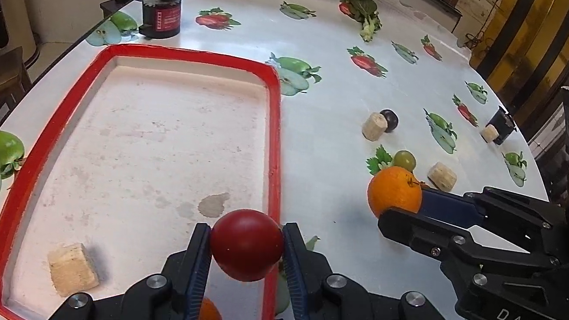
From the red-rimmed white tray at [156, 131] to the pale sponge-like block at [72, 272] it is 14.9 cm.
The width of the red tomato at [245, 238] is 3.1 cm.
